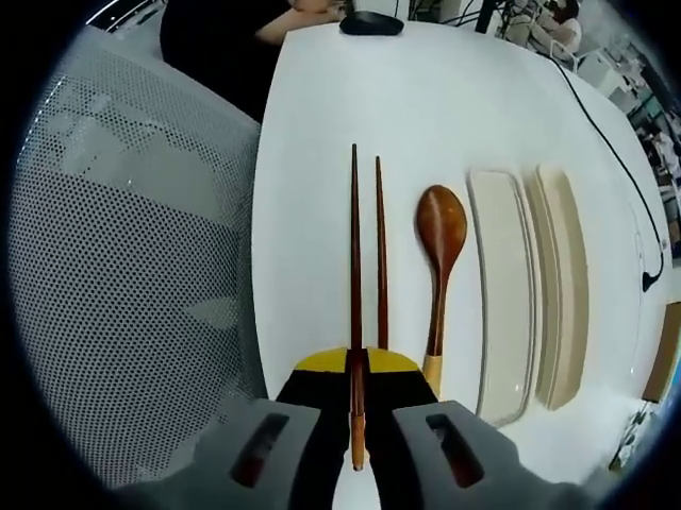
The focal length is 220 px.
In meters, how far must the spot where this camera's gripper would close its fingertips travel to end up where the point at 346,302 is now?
0.038

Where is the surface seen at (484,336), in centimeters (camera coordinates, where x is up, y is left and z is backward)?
(-6.9, -10.4, -14.5)

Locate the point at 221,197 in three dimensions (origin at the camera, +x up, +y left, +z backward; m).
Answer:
(0.047, 0.118, -0.175)

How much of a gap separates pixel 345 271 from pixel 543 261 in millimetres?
178

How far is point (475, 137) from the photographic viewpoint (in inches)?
7.01

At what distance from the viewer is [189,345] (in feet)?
0.438

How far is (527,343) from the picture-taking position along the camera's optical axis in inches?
5.43

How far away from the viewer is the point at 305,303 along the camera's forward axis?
16.0 cm

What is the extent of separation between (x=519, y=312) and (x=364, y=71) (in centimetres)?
29.9

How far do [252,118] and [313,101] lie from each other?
7.0cm

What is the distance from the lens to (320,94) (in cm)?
20.1

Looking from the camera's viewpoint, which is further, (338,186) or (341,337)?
(338,186)

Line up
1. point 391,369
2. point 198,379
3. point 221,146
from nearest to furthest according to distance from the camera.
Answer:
point 391,369, point 198,379, point 221,146

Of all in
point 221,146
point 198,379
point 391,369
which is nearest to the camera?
point 391,369

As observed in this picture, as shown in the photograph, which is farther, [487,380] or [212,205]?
[212,205]

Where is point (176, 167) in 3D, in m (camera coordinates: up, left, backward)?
(0.065, 0.139, -0.129)

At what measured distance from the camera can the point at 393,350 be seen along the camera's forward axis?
149mm

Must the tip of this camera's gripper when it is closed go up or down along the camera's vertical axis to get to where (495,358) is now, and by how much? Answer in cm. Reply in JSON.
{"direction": "down", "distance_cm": 3.4}

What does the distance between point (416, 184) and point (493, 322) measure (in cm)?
12.8

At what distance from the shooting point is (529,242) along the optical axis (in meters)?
0.154

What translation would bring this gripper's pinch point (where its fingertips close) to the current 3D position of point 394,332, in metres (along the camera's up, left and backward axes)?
(-0.004, -0.019, -0.024)

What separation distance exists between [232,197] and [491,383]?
0.926 feet

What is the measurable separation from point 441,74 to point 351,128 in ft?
0.497

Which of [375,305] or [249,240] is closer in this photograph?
[375,305]

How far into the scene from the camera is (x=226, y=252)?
0.589 ft

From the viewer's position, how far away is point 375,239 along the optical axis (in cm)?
16.5

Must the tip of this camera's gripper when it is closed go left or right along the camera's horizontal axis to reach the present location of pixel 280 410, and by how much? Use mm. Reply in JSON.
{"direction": "left", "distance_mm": 34}
